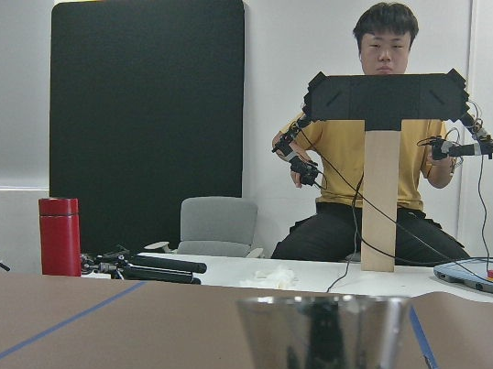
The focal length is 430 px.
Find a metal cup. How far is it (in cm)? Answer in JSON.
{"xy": [324, 350], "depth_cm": 18.3}
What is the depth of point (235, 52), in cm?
238.6
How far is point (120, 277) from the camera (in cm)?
84.8
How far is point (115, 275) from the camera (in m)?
0.866
